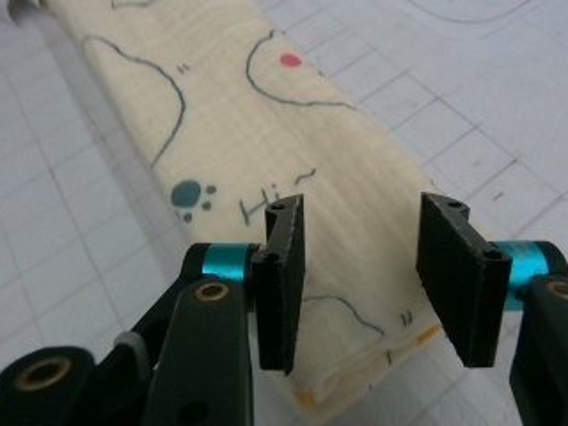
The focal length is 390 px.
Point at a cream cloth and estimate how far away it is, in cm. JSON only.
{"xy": [251, 134], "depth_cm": 12.4}
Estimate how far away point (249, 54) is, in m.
0.144
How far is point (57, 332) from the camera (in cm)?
12.6
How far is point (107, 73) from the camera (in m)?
0.156
